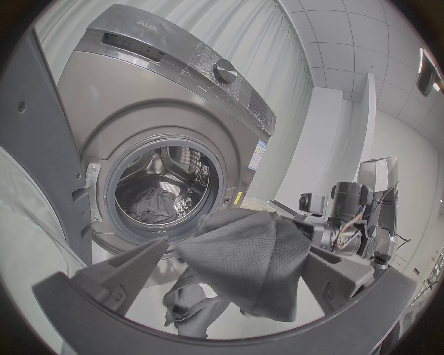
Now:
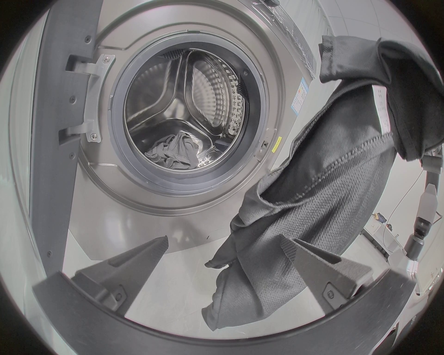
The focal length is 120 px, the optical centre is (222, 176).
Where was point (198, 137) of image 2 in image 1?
[175, 184]
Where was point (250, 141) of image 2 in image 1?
[213, 201]
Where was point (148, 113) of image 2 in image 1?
[131, 169]
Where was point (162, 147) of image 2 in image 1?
[144, 201]
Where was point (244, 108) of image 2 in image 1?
[208, 172]
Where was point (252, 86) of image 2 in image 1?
[211, 163]
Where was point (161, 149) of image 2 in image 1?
[143, 204]
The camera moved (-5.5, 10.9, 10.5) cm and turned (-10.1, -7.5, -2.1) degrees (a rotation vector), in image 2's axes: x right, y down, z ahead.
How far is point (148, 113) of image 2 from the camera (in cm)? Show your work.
Same point in image 1: (131, 169)
Lens distortion: too large to triangulate
Estimated depth: about 37.0 cm
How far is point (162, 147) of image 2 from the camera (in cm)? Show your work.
Same point in image 1: (144, 201)
Lens distortion: too large to triangulate
Estimated depth: about 36.9 cm
